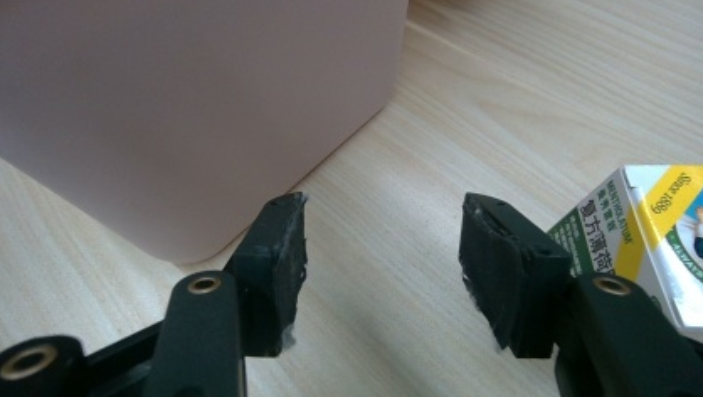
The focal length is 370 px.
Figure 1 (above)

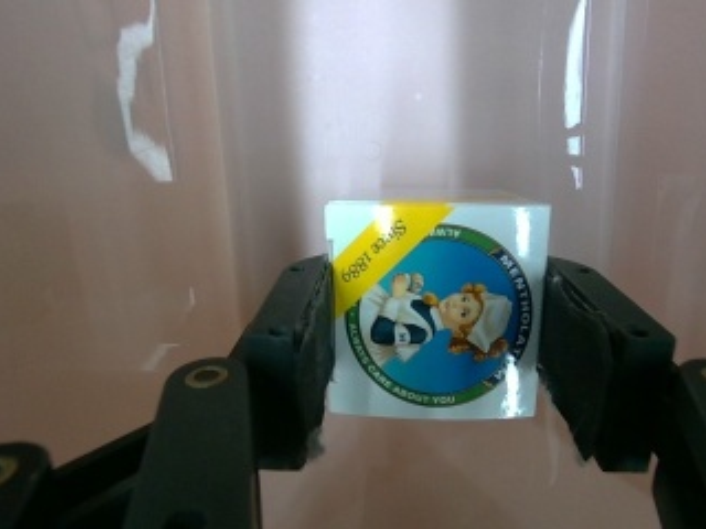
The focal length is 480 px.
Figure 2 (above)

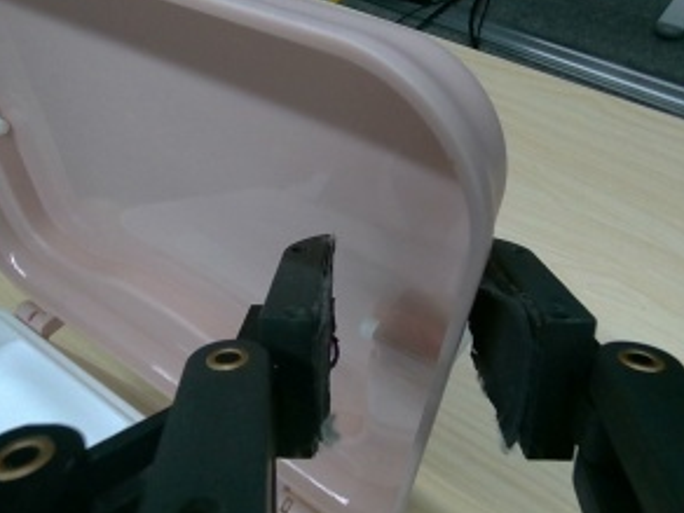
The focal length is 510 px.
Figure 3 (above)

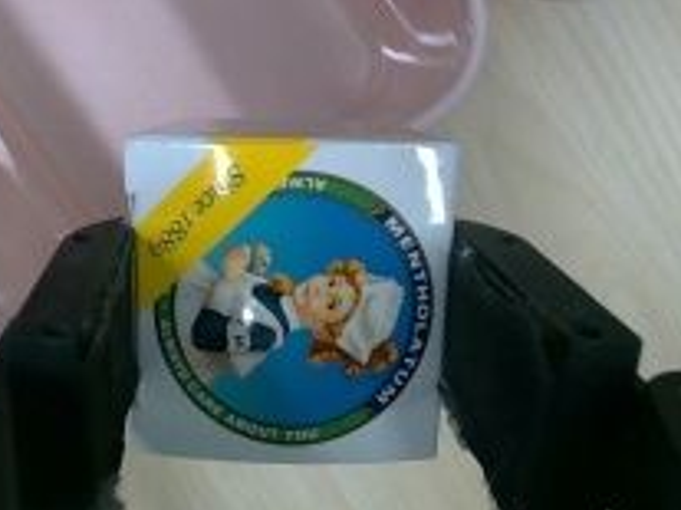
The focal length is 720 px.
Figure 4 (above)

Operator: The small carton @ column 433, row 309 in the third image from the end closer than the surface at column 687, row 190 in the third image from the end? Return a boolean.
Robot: True
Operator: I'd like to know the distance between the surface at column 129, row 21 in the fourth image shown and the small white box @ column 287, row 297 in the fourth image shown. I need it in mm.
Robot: 245mm
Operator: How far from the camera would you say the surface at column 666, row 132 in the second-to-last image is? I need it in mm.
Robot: 373mm
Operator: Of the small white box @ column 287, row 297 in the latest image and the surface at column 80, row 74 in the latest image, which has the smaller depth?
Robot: The small white box @ column 287, row 297 in the latest image
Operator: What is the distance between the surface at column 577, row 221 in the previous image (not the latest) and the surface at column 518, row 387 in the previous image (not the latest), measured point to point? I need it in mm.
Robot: 307mm
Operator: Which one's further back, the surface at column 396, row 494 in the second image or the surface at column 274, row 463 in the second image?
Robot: The surface at column 396, row 494 in the second image
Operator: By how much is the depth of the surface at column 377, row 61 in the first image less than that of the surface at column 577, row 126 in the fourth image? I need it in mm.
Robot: 156mm
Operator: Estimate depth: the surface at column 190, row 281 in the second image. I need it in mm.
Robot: 195mm
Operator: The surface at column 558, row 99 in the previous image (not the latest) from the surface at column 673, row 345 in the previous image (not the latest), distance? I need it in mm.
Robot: 211mm
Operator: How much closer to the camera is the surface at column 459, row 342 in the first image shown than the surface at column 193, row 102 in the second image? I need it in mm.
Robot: 37mm
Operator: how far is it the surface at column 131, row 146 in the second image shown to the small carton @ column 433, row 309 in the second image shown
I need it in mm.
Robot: 149mm
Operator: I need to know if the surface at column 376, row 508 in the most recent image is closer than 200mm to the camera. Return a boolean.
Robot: False
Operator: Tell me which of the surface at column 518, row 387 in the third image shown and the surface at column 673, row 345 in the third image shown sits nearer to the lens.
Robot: The surface at column 518, row 387 in the third image shown
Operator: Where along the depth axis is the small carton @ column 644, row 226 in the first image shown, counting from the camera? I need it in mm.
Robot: 98mm
